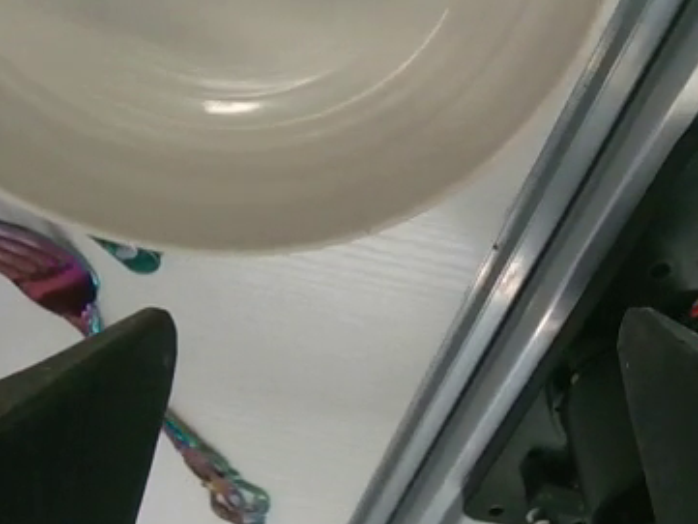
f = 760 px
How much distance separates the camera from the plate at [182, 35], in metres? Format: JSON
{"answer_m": 0.206}
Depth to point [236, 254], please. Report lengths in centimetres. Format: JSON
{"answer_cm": 21.9}
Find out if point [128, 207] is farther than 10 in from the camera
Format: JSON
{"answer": false}
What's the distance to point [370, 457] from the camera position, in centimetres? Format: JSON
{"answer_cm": 32.1}
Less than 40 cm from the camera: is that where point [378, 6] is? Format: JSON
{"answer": true}
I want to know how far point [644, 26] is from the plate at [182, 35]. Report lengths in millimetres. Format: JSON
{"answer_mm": 129}
